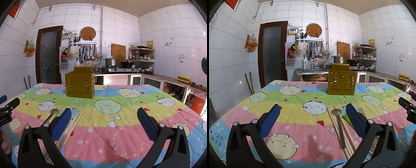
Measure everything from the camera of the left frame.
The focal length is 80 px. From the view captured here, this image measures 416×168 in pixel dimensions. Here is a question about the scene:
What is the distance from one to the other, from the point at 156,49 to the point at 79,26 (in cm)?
202.4

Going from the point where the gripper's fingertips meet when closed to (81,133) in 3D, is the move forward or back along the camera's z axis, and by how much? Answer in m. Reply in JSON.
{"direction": "forward", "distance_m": 0.052}

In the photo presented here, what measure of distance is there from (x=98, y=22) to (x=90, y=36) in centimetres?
46.6

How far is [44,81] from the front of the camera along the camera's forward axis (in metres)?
1.466

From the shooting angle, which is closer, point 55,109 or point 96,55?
point 55,109

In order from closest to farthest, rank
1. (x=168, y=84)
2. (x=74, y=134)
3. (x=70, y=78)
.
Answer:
(x=74, y=134), (x=70, y=78), (x=168, y=84)

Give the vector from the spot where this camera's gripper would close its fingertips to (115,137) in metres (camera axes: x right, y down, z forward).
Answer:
(0.029, 0.099, 0.041)

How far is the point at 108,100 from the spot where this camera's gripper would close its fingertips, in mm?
251

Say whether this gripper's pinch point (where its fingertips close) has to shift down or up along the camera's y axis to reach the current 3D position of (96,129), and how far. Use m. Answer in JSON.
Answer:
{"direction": "down", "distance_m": 0.091}

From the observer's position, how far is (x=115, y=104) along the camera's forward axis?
34.5 cm

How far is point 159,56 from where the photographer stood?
1607mm

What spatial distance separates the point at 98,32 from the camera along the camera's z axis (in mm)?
1606

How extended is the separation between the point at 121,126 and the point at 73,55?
157.2 centimetres

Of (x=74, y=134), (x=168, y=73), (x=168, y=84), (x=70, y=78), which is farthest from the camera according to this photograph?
(x=168, y=73)

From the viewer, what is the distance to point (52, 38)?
1289mm

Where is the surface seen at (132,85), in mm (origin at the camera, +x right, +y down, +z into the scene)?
(220, 8, 584)

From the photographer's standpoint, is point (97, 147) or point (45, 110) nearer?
point (97, 147)

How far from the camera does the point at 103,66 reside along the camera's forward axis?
5.564ft

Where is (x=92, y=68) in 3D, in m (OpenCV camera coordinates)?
(-0.250, -0.372, 1.728)

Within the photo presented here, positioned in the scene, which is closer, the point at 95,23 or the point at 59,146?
the point at 59,146

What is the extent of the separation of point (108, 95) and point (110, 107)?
12.2cm

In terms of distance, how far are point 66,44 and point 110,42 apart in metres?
1.049

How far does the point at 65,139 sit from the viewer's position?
14.9cm

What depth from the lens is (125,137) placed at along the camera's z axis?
16.8 centimetres

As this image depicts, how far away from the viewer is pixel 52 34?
1258 millimetres

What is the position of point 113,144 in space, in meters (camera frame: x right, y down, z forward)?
(0.024, 0.142, 0.151)

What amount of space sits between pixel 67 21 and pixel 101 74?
1561mm
